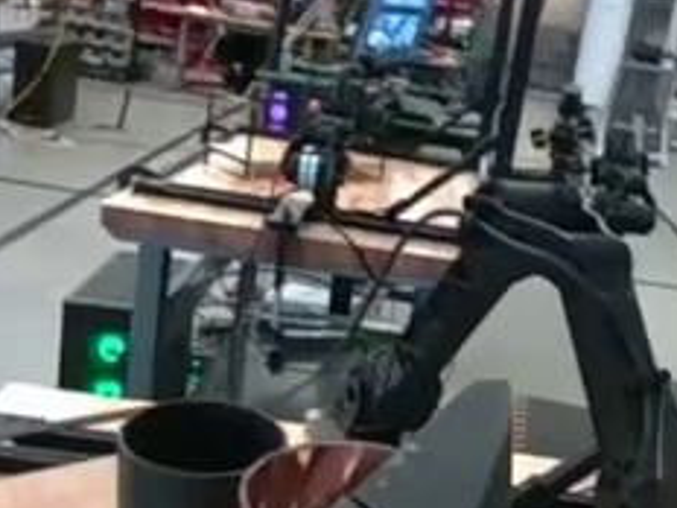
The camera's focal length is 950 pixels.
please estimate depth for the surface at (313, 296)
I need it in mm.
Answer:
about 3300 mm
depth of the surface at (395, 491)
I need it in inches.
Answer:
about 3.0 in
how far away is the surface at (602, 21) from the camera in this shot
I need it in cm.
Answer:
about 556.2 cm
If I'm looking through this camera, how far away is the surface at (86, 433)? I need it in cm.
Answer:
about 100.0 cm
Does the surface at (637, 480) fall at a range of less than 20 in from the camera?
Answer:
no
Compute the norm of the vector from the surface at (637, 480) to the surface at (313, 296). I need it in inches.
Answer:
about 103.6 in
